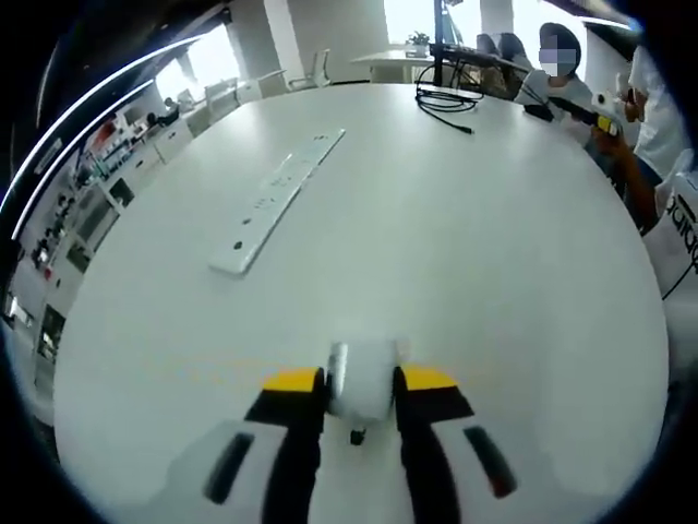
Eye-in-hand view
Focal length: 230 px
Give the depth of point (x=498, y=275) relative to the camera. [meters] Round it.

0.16 meters.

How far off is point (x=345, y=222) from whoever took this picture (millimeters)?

219 millimeters.

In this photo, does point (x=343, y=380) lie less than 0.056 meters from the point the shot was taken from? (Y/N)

N.

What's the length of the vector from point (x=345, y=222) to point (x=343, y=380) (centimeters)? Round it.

15 centimeters.

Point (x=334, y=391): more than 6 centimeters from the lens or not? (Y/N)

Y.

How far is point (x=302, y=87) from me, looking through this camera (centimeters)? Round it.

231 centimeters.

